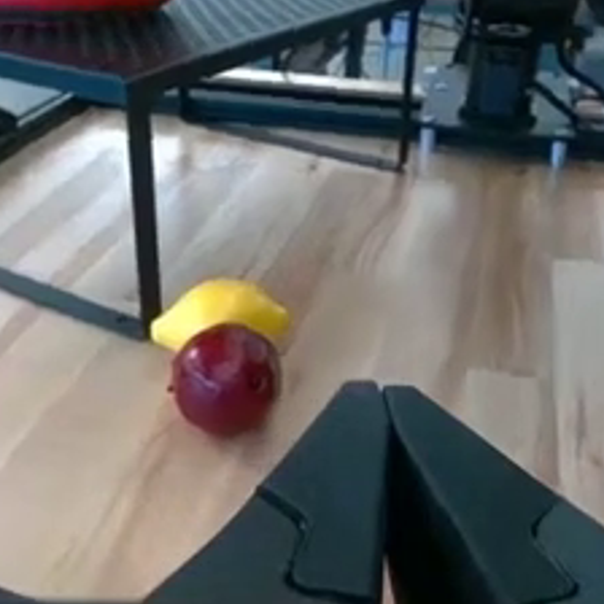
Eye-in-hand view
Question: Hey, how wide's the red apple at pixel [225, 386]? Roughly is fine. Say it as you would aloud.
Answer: Forty-five millimetres

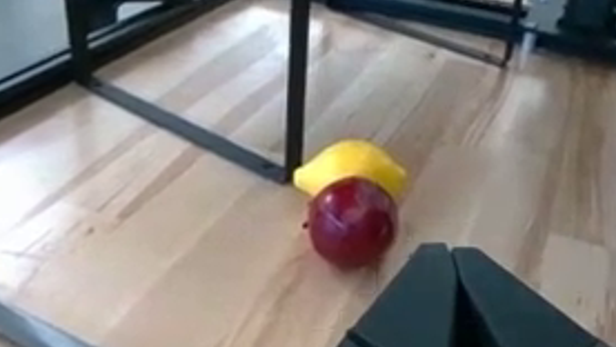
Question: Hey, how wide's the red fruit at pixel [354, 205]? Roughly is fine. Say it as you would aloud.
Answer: Forty-five millimetres

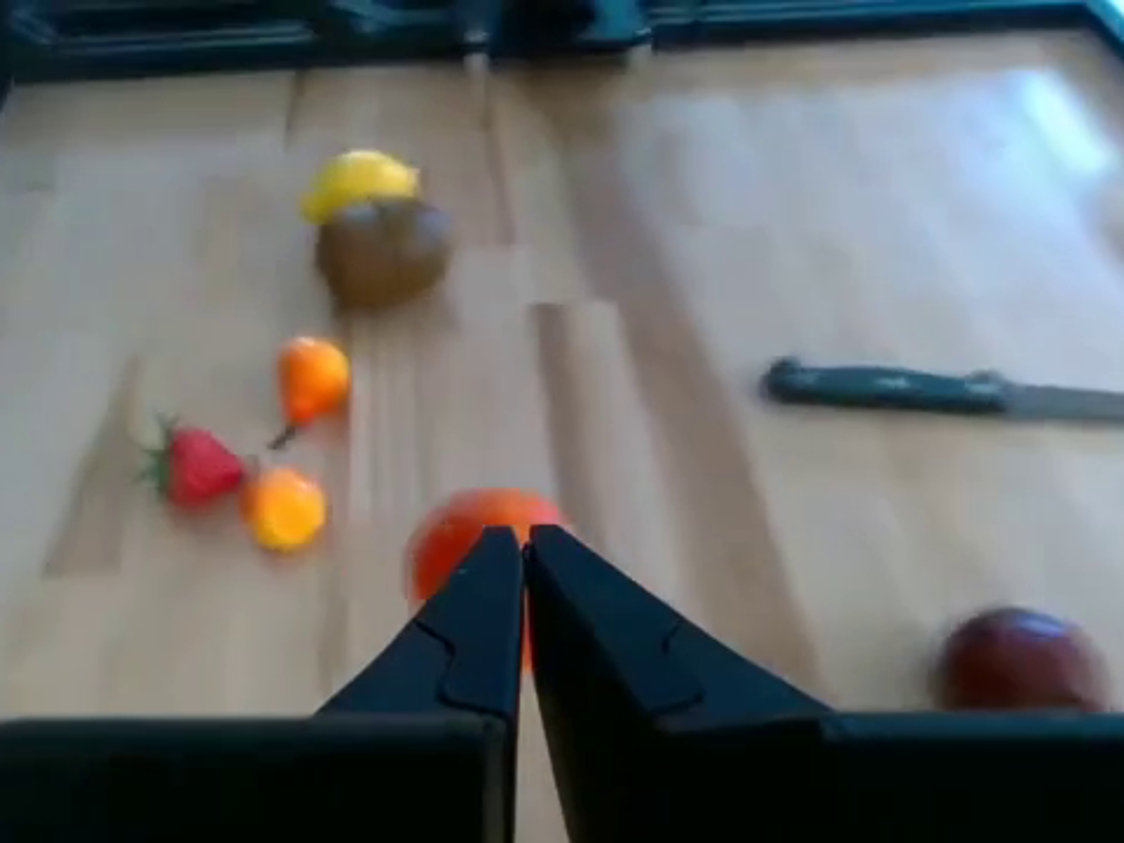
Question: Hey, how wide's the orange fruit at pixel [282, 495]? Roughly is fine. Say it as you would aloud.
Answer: Thirty-two millimetres

